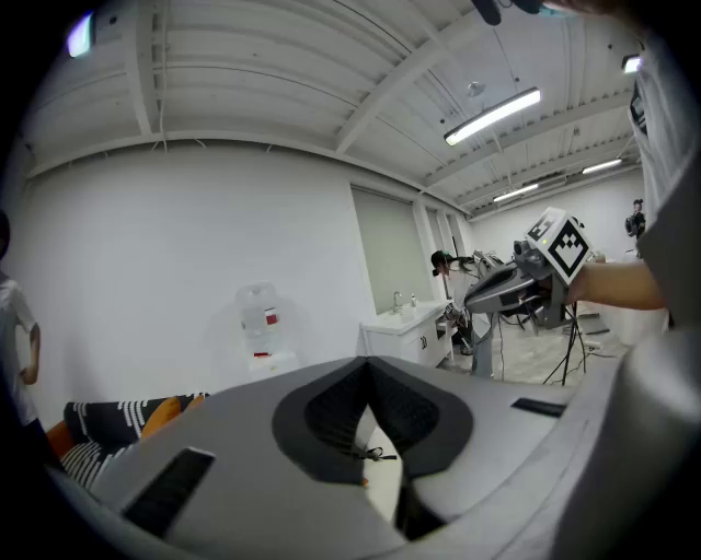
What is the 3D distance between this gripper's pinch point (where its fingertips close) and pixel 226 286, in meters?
1.346

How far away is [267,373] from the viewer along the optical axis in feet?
2.735

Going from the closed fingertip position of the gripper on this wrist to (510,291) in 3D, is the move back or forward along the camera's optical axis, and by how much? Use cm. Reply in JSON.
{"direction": "forward", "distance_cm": 6.2}

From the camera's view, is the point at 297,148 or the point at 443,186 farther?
the point at 443,186

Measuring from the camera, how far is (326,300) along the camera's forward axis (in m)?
1.483

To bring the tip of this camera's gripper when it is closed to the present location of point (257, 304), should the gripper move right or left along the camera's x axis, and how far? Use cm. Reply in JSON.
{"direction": "left", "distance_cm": 63.2}

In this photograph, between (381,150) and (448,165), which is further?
(448,165)

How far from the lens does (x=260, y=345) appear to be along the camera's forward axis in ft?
2.931

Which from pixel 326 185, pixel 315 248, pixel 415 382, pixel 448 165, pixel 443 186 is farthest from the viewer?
pixel 443 186

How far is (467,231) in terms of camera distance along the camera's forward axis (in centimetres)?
419.8

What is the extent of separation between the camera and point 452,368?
1.620 m

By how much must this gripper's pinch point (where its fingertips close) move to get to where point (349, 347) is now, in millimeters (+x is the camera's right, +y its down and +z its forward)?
(-96, 652, 1428)

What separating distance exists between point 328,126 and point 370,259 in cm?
159.8

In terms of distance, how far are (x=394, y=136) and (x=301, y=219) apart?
1.540 metres

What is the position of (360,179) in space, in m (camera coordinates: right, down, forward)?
(0.025, -1.270, 2.012)

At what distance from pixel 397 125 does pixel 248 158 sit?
162.8 cm

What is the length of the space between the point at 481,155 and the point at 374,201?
185.7 cm

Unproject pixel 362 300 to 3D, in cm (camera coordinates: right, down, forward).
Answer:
(3.2, 26.2, 171.9)

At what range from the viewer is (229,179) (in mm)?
1097

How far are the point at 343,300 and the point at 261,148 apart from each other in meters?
1.772

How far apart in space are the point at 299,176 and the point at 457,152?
235.6 cm

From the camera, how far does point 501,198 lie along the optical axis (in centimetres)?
292.6

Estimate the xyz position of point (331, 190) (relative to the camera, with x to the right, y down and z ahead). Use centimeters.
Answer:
(-30.7, -94.3, 170.7)

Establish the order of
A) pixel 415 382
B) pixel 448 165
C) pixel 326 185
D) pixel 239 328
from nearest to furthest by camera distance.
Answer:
pixel 415 382 → pixel 239 328 → pixel 326 185 → pixel 448 165

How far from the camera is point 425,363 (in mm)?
1460

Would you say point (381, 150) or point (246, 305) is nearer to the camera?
point (246, 305)

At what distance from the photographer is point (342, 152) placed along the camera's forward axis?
159.5 centimetres
